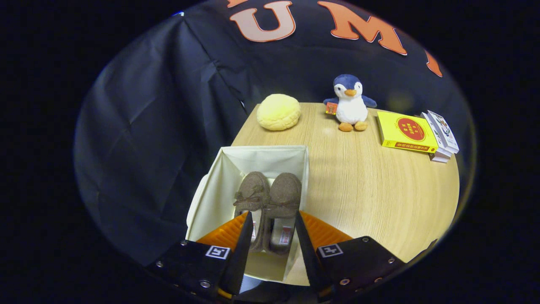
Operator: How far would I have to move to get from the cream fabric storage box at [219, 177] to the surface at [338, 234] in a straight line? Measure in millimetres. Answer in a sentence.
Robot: The real-world distance between the cream fabric storage box at [219, 177] and the surface at [338, 234] is approximately 269 mm.
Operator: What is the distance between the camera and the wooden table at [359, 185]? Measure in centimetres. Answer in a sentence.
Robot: In camera coordinates, the wooden table at [359, 185] has a depth of 33.6 cm.
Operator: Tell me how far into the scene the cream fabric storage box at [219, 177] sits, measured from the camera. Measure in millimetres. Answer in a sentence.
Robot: The cream fabric storage box at [219, 177] sits 291 mm from the camera.
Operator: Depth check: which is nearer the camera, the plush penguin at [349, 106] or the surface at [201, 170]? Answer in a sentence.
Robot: In this photo, of the plush penguin at [349, 106] and the surface at [201, 170], the one closer to the camera is the plush penguin at [349, 106].
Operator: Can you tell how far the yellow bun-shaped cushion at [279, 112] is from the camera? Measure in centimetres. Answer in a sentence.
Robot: Seen from the camera, the yellow bun-shaped cushion at [279, 112] lies at a depth of 44.6 cm.
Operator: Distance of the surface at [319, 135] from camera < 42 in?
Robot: yes
